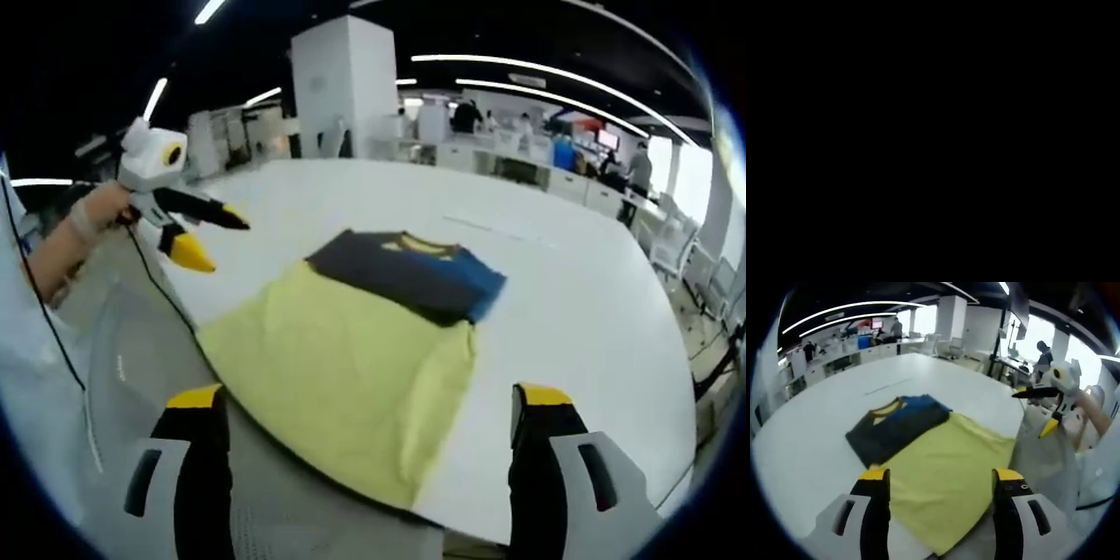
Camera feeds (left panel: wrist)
Q1. In this picture, how far from the camera is the template at (350, 374)?
a. 26.8 cm b. 16.3 cm
A1. a

Q2. In this picture, how far from the camera is the point at (290, 215)?
a. 26.1 cm b. 68.4 cm c. 42.2 cm d. 110.8 cm
A2. b

Q3. In this picture, how far from the camera is the point at (213, 120)?
a. 808.7 cm b. 412.2 cm
A3. b

